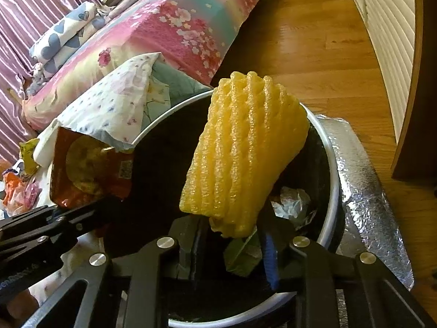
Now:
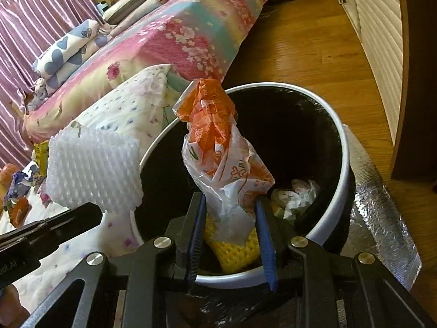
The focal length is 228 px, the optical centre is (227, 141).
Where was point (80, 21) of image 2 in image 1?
[79, 3]
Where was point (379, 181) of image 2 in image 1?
[378, 188]
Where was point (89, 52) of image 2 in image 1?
[87, 35]
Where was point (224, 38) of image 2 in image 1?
[223, 20]
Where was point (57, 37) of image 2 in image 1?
[55, 20]
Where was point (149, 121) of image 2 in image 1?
[126, 123]
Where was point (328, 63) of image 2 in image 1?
[331, 49]
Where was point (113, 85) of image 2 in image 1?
[103, 73]
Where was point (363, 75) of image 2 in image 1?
[368, 64]
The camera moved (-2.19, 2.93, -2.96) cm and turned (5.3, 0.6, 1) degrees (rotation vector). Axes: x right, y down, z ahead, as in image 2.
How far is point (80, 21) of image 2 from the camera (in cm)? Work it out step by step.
Same point in image 1: (79, 3)
Lens distortion: too large to triangulate
Estimated depth ≈ 216.7 cm
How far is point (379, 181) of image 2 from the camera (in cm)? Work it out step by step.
Same point in image 1: (378, 188)
Lens distortion: too large to triangulate
Estimated depth ≈ 31.7 cm
